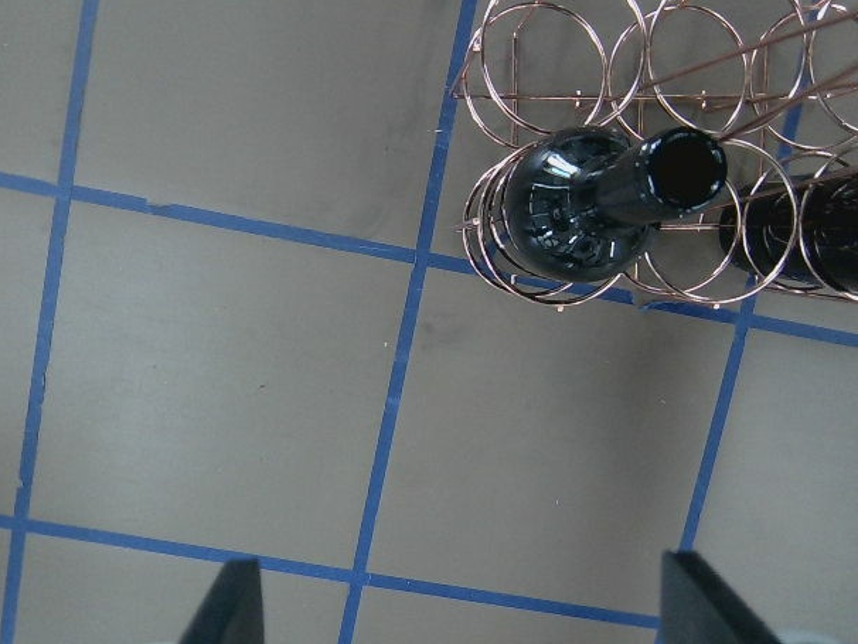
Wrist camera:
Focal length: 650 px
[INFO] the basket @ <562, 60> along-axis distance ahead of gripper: 30cm
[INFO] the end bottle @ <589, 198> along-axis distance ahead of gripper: 11cm
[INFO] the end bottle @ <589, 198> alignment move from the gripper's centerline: Right by 6cm, up by 10cm
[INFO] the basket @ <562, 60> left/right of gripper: Right
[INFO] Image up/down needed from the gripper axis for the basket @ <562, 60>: Up
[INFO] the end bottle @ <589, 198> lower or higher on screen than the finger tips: Higher
